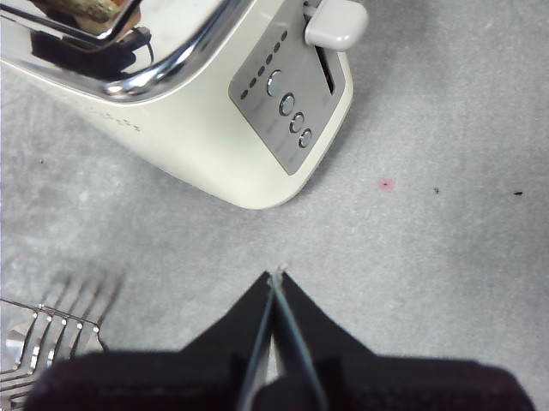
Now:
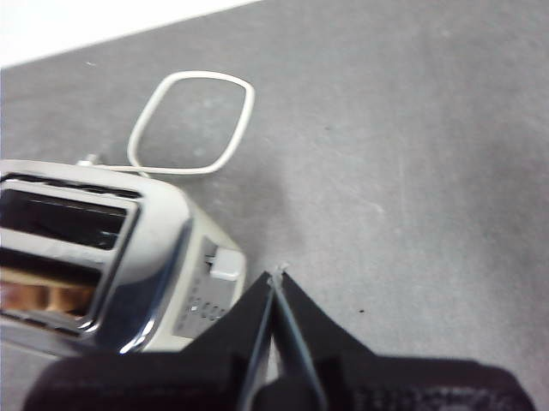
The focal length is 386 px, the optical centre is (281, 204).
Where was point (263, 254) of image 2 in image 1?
[380, 93]
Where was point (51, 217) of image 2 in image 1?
out of view
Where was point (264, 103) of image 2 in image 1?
out of view
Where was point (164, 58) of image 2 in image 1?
out of view
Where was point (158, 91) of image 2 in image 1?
out of view
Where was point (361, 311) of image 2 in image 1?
[518, 193]
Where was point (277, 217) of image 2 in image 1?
[413, 46]
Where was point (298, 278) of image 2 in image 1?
[424, 132]
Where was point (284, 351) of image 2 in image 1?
on the gripper
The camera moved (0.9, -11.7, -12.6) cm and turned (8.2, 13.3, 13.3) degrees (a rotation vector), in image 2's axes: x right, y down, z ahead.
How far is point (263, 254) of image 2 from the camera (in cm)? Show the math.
In image 1: (380, 93)
Lens distortion: small
Corrected for the turn = (380, 93) rotated by (-8.2, -13.3, -13.3) degrees = (267, 144)
Disparity in y = 144 - 254 = -110 px
Pixels from centre = 144 - 204 = -60 px
Depth = (focal length × move down - pixels from centre × move ahead) / disparity = (386 × (-11.7) - (-60) × (-12.6)) / (-110) = (-4516.2 - 756) / (-110) = -5272.2 / (-110) = 47.9 cm
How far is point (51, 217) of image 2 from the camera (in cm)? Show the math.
In image 1: out of view, so can't triangulate
Estimated depth ≈ 36.9 cm
